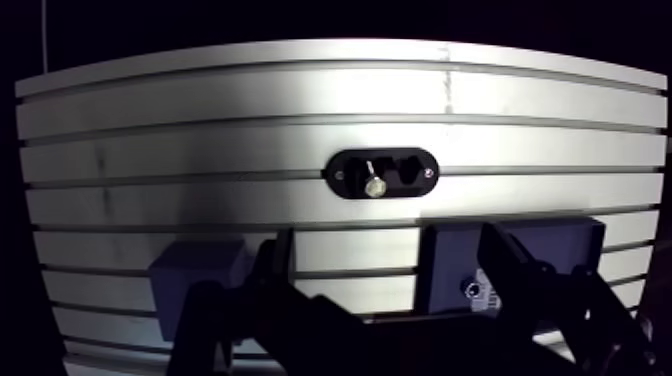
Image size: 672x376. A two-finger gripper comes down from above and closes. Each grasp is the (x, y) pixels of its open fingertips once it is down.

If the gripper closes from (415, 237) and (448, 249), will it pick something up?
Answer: Yes

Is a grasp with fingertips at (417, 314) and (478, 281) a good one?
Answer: No

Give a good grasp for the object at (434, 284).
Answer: [[411, 250], [451, 267]]

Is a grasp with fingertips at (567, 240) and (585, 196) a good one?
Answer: Yes

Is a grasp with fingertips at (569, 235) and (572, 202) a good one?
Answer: Yes

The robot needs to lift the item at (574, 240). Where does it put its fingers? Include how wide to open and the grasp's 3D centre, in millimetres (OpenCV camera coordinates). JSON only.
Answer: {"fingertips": [[557, 231], [560, 208]], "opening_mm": 25, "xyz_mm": [256, 30, 357]}

